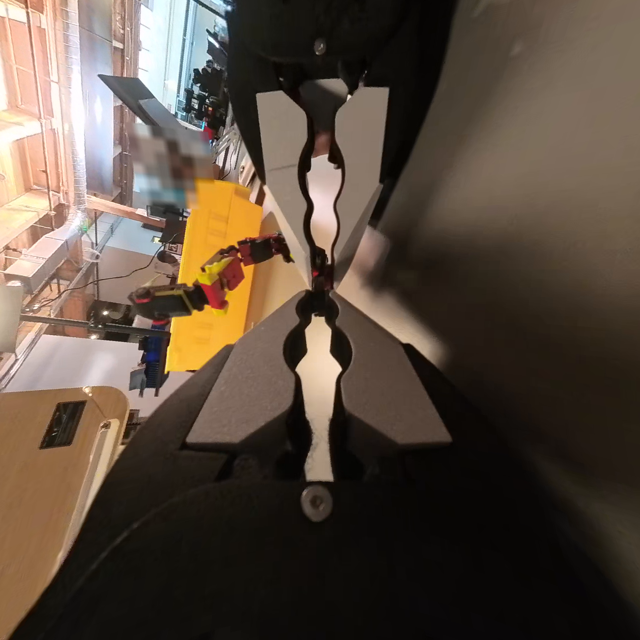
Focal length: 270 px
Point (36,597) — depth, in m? 0.300
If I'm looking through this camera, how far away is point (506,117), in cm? 10.1
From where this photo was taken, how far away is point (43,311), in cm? 458.0
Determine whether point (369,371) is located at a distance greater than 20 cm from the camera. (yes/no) no
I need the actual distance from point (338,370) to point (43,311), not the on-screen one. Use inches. 254.7
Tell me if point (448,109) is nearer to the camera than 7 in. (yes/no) yes
